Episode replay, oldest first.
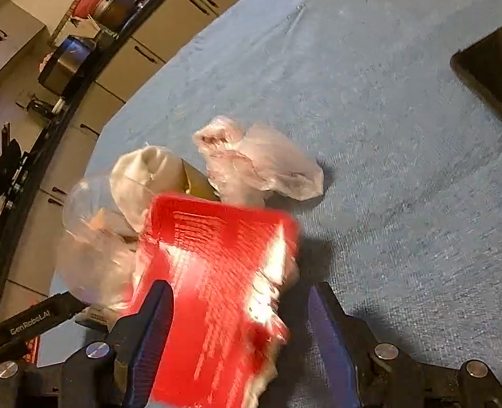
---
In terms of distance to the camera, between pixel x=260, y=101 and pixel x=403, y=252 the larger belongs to pixel x=260, y=101.
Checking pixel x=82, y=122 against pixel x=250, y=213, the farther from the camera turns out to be pixel x=82, y=122.
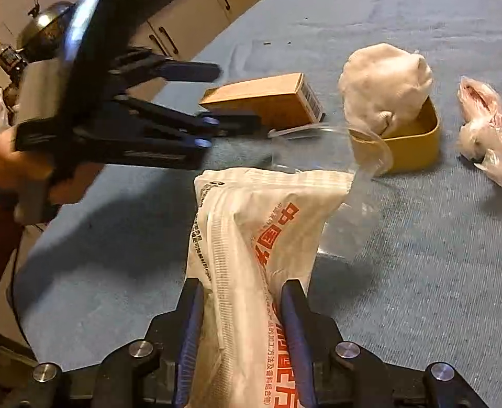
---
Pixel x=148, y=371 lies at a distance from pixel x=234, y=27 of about 56.5 cm.
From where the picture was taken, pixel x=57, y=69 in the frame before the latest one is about 135.5 cm away.
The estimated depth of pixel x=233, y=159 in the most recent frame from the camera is 26.7 cm.
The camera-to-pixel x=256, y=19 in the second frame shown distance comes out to 49.1 cm.
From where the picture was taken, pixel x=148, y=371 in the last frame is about 7.0 cm away.
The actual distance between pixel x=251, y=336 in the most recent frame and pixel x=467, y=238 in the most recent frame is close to 13.1 cm.
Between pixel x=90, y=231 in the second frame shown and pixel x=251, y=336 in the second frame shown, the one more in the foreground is pixel x=251, y=336 in the second frame shown.
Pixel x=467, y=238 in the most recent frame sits 14.6 cm from the camera.
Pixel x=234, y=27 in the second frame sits 50.8 cm from the camera.
